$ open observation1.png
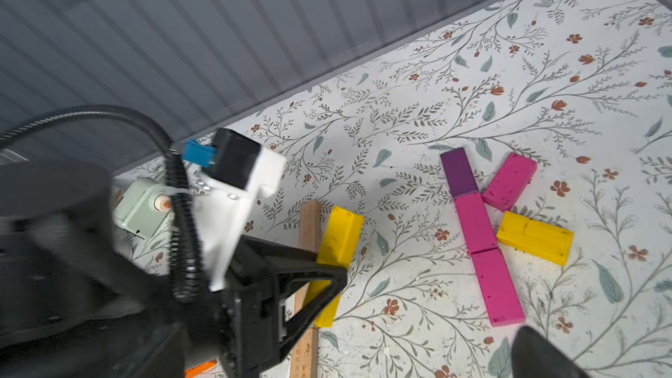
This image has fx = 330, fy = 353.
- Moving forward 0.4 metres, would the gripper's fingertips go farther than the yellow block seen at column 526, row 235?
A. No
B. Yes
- B.
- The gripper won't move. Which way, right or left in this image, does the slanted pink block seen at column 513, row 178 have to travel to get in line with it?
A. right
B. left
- B.
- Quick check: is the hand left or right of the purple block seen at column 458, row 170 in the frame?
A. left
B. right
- A.
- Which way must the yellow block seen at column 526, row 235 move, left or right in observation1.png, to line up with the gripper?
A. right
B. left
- B.
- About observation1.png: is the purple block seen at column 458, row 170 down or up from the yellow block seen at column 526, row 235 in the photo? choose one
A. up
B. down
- A.
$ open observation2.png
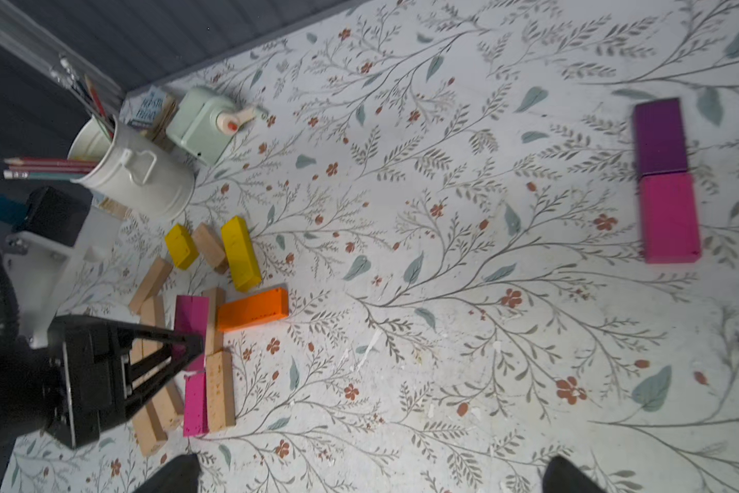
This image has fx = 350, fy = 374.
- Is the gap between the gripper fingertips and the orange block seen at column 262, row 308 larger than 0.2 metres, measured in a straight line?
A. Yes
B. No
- A.
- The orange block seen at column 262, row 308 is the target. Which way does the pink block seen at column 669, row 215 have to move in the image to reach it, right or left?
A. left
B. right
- A.
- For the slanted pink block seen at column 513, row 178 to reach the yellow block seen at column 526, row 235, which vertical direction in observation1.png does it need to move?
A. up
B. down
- B.
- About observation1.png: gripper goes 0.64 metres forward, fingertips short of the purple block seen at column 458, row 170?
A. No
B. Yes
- A.
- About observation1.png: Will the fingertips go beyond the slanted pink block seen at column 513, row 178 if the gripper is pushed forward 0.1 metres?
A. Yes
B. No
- B.
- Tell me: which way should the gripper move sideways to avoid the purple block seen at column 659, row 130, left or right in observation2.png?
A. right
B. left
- B.
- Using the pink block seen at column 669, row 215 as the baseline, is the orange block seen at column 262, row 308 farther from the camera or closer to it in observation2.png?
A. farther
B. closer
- A.
